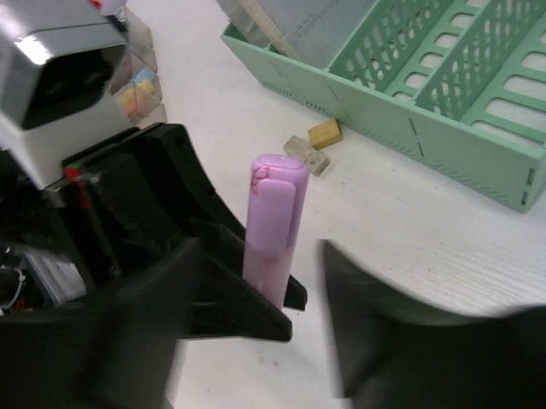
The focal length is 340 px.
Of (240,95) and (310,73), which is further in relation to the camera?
(240,95)

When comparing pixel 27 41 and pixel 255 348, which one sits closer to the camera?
pixel 27 41

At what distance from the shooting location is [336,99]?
296 mm

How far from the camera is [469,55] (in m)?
0.238

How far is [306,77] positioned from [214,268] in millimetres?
212

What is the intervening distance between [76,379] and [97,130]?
133 mm

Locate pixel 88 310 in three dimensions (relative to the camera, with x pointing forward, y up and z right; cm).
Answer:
(7.0, -2.1, -3.9)

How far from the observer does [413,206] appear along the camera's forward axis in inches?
11.23

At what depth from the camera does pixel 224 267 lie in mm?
162

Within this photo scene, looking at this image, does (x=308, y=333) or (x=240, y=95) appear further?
(x=240, y=95)

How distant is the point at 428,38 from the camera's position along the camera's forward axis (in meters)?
0.327

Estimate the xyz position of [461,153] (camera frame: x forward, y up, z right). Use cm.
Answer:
(22.6, 3.8, 12.9)

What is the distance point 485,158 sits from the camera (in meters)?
0.209

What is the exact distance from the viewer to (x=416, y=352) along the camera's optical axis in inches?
2.01

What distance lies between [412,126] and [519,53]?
132 mm

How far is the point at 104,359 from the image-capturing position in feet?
0.206

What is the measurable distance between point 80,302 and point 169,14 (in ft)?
2.342

